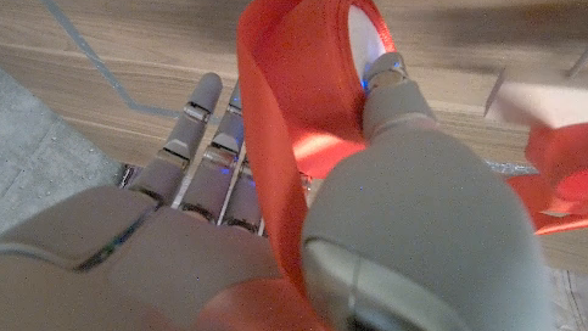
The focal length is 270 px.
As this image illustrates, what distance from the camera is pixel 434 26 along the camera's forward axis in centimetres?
19.9

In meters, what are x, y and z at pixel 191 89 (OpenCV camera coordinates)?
(-0.125, -0.085, 0.314)

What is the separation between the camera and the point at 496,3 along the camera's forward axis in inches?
7.07

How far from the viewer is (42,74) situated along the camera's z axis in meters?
0.36

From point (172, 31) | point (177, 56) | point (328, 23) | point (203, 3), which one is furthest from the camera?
point (177, 56)

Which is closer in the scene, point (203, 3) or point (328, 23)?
point (328, 23)

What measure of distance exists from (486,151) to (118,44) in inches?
15.74

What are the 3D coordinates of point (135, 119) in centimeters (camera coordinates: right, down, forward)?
(-26.1, -7.0, 41.8)

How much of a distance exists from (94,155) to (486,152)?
2.359 feet

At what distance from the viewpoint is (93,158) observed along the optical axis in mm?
583

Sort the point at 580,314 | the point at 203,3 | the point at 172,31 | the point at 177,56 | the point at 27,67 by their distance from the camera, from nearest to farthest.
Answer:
the point at 203,3, the point at 172,31, the point at 177,56, the point at 27,67, the point at 580,314

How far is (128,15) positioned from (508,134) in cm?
36.9

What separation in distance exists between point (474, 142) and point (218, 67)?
266 mm

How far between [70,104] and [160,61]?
275 millimetres

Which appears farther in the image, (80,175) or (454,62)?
(80,175)

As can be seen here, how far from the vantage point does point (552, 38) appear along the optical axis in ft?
0.63

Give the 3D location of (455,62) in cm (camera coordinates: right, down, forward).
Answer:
(12.0, -7.2, 21.9)

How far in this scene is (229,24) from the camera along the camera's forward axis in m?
0.23

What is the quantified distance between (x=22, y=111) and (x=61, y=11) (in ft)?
0.98

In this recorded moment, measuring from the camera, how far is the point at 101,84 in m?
0.35

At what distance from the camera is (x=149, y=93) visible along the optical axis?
1.121ft

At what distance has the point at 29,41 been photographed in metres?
0.30

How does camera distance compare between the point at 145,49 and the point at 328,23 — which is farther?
the point at 145,49
